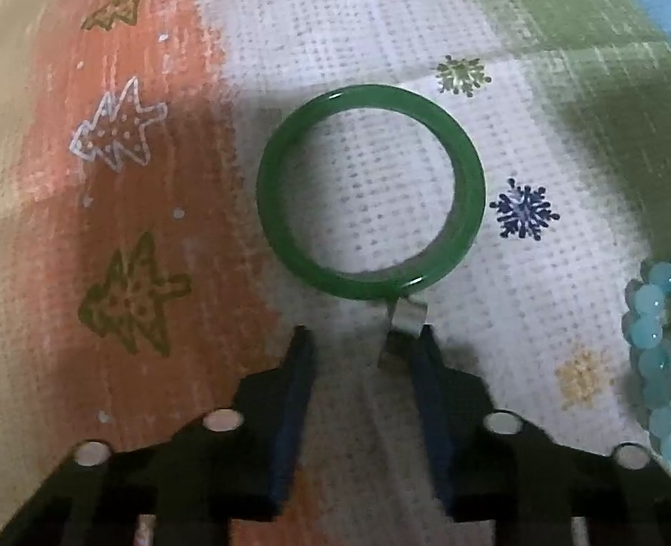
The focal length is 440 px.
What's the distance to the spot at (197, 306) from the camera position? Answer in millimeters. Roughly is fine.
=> 130 mm
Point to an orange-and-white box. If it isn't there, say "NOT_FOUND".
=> NOT_FOUND
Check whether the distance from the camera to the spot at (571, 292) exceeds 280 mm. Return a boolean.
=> false
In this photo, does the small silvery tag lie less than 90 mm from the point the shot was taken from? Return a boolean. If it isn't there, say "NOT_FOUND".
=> false
